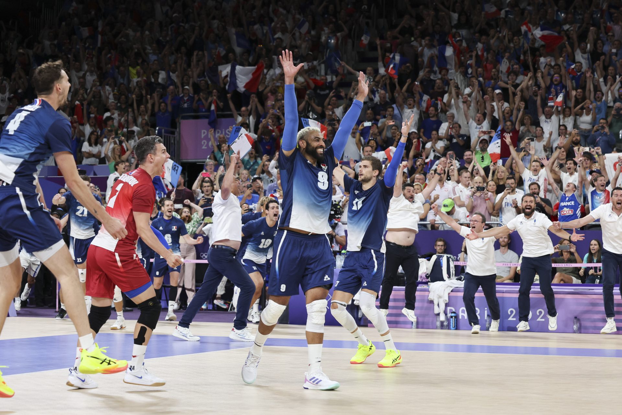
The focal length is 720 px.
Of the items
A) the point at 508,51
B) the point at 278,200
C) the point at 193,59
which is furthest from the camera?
the point at 193,59

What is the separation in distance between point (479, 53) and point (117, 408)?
16.2 metres

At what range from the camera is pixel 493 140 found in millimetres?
16422

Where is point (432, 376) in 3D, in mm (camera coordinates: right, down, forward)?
(1169, 1622, 6918)

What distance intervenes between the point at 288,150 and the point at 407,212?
6.69 m

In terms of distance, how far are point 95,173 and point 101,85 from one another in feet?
15.9

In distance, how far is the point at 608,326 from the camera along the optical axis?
12375 millimetres

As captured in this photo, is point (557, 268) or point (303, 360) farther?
point (557, 268)

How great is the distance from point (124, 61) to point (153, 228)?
12209mm

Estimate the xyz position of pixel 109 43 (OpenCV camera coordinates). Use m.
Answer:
(-7.03, -5.71, 25.16)

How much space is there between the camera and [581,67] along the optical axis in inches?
685

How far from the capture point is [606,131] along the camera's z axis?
15.7 m

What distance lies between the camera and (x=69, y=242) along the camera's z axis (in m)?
14.4

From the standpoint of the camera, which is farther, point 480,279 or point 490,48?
point 490,48

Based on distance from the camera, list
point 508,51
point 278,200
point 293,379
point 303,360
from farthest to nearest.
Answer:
1. point 508,51
2. point 278,200
3. point 303,360
4. point 293,379

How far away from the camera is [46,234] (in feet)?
17.3

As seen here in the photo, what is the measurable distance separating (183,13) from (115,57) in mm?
2983

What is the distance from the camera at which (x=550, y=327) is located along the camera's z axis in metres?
12.7

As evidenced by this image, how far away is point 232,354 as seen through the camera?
8727 mm

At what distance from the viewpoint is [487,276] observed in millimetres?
12617

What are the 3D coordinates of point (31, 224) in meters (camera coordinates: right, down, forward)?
(-2.03, 0.12, 5.23)

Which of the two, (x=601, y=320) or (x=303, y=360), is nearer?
(x=303, y=360)

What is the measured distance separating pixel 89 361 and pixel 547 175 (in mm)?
11659
